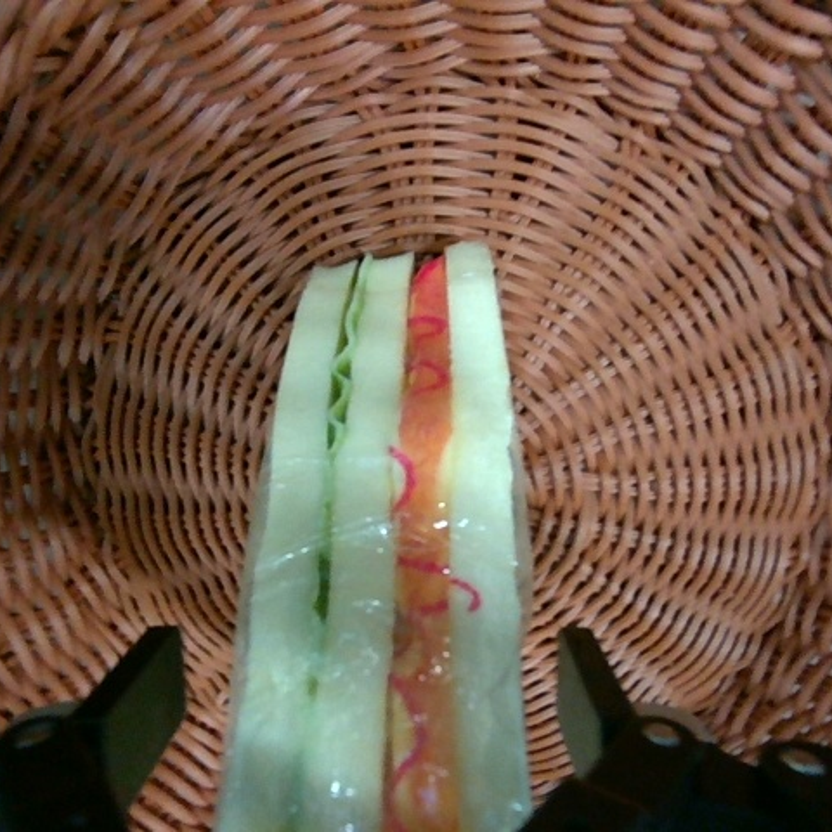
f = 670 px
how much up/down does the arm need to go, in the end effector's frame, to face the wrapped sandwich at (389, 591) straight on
Shift 0.029m up to line up.
